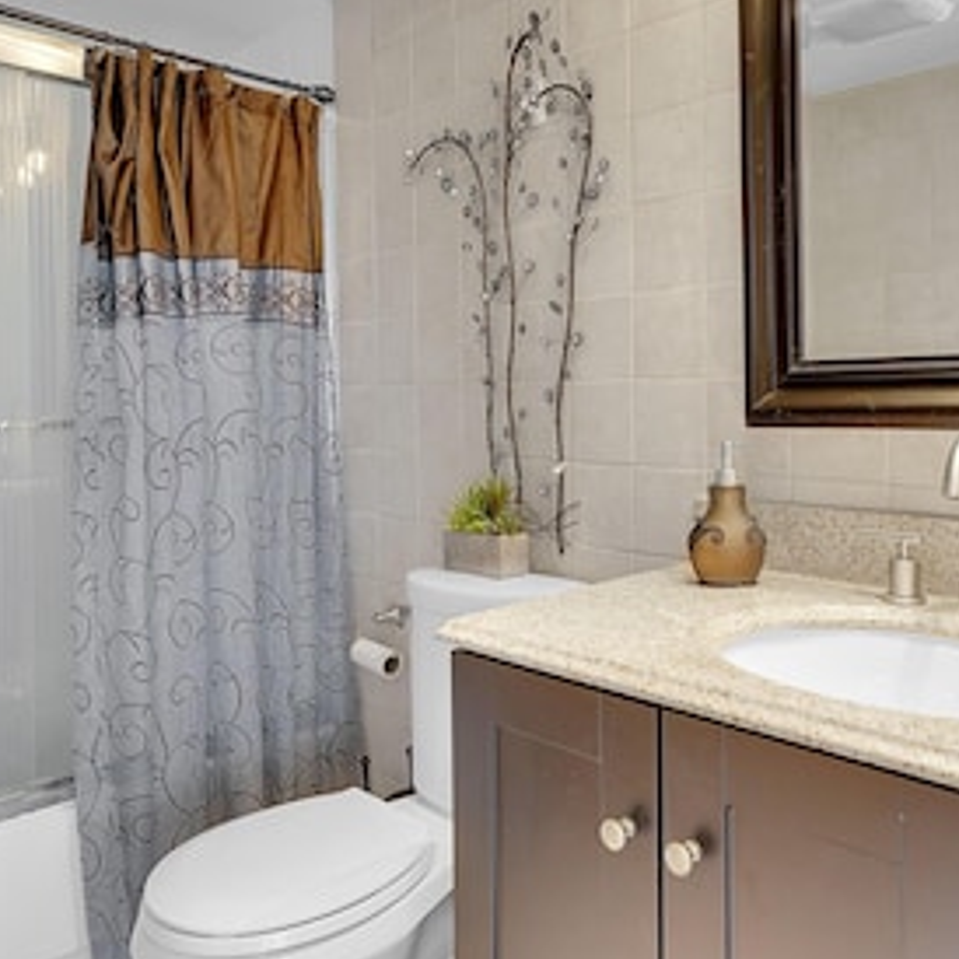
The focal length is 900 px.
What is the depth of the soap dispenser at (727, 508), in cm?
132.6
